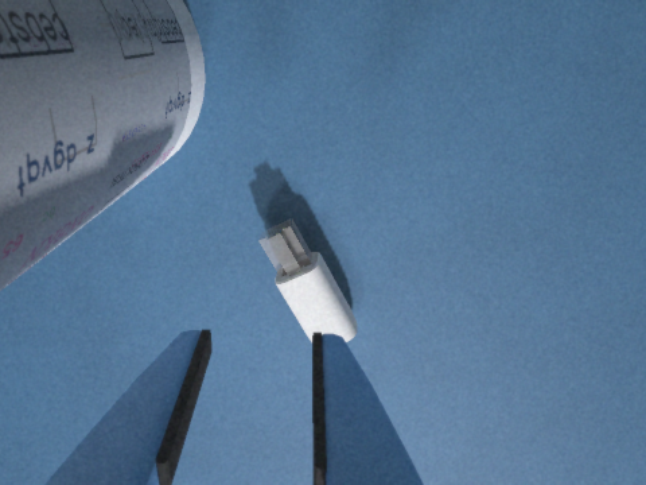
Query: please estimate depth for the spot at (544, 112)
Answer in m.
Result: 0.142 m
Query: How far is the plug seen at (307, 283) from where the picture was taken, in m?
Result: 0.152 m
Query: Determine whether the spot at (396, 148) is located at a distance greater than 0.3 m from the camera. (Y/N)
Result: N
Query: How far is the spot at (598, 35) from me, looking through this camera, in m?
Result: 0.133 m
Query: Is the spot at (408, 236) less than 0.1 m out from the lens? (Y/N)
Result: N
